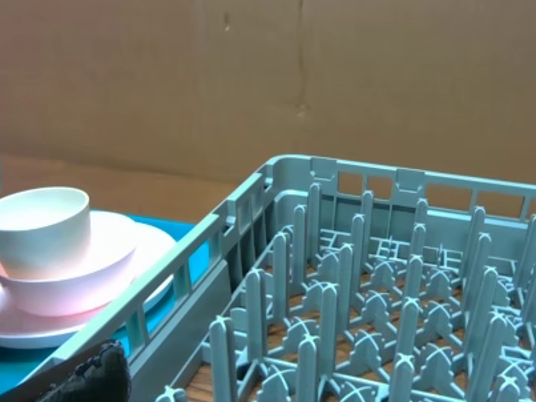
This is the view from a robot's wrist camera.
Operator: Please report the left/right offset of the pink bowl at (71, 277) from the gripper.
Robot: 204 millimeters left
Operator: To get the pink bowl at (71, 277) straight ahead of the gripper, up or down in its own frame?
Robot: down
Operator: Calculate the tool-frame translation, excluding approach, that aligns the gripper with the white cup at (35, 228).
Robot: 221 millimeters left, then 75 millimeters down
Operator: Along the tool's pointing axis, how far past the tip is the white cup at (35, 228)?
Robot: 208 millimeters
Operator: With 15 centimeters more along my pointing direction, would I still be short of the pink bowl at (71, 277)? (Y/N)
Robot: Y
